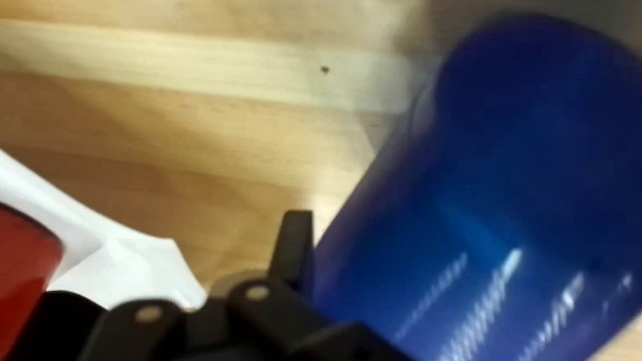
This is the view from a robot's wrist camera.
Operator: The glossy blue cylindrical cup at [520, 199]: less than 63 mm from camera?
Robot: no
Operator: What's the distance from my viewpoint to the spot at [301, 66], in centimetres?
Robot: approximately 17.3 cm
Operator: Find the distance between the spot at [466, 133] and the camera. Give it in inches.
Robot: approximately 4.6 in
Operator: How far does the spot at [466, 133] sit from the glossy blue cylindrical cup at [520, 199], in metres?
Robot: approximately 0.017 m
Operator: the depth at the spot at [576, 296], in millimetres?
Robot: approximately 109 mm
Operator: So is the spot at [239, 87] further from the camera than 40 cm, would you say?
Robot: no
